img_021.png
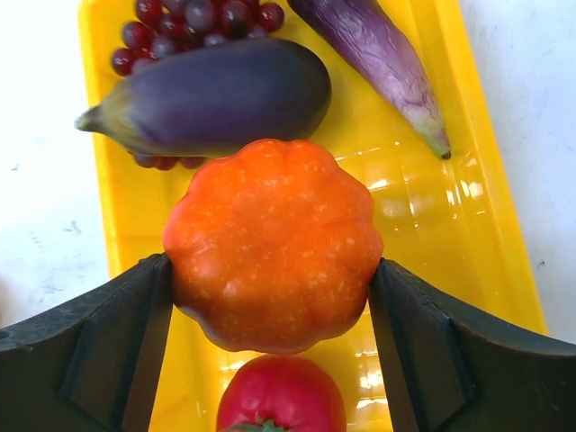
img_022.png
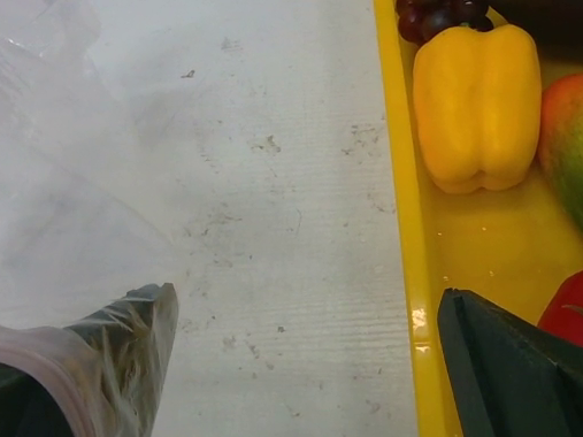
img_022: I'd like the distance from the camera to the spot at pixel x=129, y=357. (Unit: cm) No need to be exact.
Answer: 11
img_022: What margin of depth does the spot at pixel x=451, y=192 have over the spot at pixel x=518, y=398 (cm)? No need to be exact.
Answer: 18
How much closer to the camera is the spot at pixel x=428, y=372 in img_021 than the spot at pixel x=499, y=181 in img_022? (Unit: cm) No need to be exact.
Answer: 17
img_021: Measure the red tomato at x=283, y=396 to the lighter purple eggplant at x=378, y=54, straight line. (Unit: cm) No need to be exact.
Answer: 21
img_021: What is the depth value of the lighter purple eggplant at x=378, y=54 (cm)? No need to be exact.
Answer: 24
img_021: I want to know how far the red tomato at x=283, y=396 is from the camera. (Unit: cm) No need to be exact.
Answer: 22
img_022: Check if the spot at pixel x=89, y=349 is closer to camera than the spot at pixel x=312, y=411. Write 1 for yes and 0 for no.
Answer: 1
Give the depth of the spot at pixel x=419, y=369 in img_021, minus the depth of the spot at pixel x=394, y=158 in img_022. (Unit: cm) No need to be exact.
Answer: -16
